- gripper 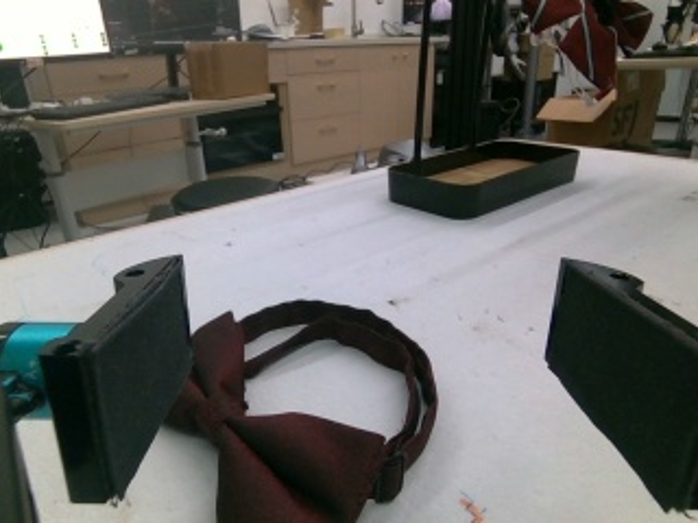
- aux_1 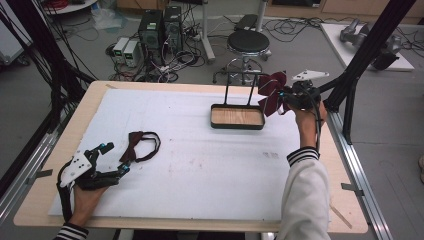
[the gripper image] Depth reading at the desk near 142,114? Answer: About 1.34 m
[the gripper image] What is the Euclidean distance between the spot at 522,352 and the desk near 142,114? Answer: About 1.39 m
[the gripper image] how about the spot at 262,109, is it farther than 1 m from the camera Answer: Yes
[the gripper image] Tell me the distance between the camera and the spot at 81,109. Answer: About 1.32 m
